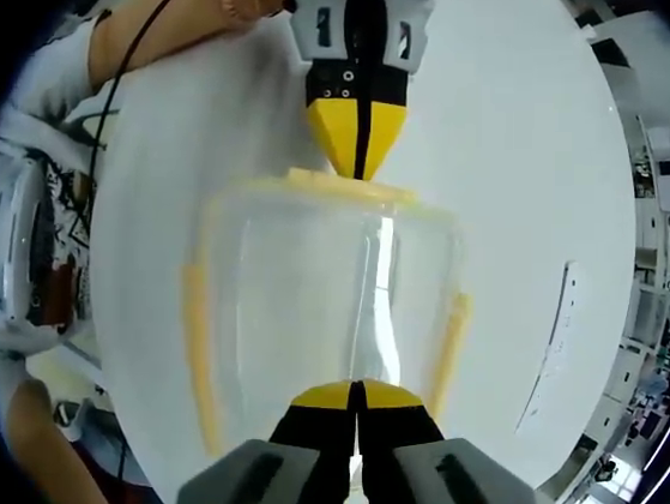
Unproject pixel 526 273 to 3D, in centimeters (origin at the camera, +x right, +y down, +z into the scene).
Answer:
(22.0, 2.0, 23.0)

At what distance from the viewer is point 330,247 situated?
190mm

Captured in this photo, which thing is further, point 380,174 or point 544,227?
point 544,227

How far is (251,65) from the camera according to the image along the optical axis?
171 millimetres

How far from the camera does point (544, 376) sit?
25.5 cm

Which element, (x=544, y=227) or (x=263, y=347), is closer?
(x=263, y=347)

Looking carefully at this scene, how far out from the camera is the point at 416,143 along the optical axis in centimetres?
19.9

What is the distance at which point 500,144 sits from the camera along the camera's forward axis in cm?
21.7

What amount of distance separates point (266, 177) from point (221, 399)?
7.41 inches

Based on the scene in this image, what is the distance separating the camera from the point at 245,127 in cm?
17.4

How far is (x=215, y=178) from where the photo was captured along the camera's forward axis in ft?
0.566

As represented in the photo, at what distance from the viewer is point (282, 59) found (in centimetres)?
17.5

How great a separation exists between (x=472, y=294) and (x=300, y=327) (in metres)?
0.163

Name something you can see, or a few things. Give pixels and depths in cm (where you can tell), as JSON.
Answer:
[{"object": "strip", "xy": [554, 340], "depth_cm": 25.2}, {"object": "white table", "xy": [521, 135], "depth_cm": 22.5}, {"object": "clear plastic storage box", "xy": [319, 301]}]

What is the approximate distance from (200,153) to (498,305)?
313 mm

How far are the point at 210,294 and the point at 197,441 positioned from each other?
16.0 centimetres

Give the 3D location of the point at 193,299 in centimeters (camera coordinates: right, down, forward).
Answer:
(-11.1, 3.5, 17.2)

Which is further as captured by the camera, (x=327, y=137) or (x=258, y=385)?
(x=258, y=385)
